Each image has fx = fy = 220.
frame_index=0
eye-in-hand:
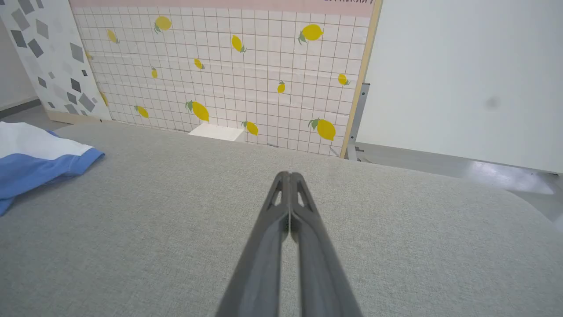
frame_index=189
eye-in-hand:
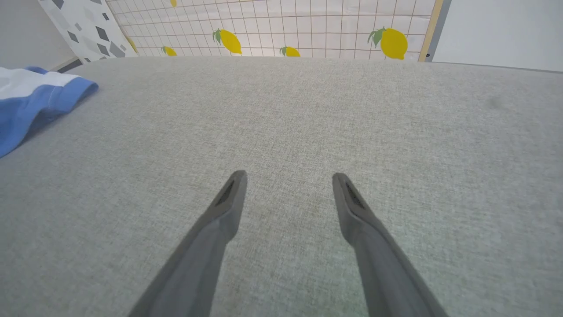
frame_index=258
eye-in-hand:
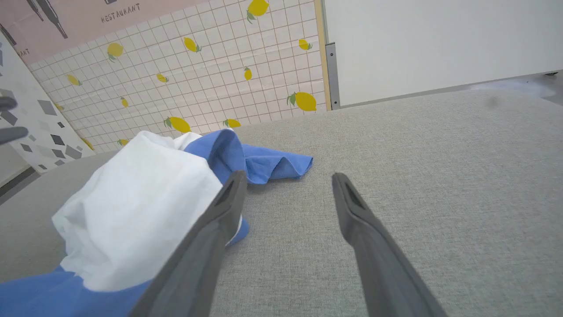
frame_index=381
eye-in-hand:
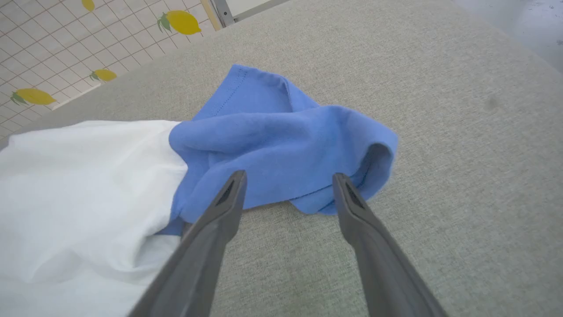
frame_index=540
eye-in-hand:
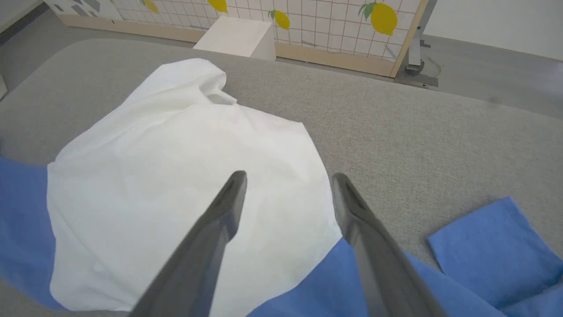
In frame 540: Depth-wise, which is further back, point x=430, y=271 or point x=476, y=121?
Probably point x=476, y=121.
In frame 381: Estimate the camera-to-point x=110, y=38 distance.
Point x=110, y=38 sits about 67.2 centimeters away.
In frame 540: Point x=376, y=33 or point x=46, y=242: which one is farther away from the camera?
I think point x=376, y=33.
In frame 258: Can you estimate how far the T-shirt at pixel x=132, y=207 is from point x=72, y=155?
Close to 148.7 centimeters.
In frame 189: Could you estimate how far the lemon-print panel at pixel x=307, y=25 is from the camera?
71.9 centimeters or so.
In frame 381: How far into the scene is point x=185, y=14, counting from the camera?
Maybe 68.4 centimeters.
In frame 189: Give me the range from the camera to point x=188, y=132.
18.4 centimeters from the camera.
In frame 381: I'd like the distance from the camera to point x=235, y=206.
Looks like 8.5 centimeters.
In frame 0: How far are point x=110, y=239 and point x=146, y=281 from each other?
About 8.0 centimeters.
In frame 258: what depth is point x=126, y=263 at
Depth: 14.4 centimeters.
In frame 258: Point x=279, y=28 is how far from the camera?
Approximately 76.1 centimeters.
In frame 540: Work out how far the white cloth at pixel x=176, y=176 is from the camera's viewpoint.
It's about 21.3 centimeters away.
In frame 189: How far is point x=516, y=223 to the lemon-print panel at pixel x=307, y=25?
About 77.8 centimeters, straight-line.
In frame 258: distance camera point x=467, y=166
Depth: 21.4 centimeters.
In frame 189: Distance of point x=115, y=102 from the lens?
It's about 24.4 centimeters away.
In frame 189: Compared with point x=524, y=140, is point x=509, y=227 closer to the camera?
yes
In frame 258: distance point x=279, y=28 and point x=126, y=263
Somewhere around 81.8 centimeters.
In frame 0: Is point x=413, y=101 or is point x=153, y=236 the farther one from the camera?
Point x=413, y=101, I'd say.
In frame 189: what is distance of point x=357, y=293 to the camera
Maybe 9.1 centimeters.
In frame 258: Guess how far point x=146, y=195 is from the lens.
Roughly 16.7 centimeters.
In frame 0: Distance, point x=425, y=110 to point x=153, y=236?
Just about 113.3 centimeters.
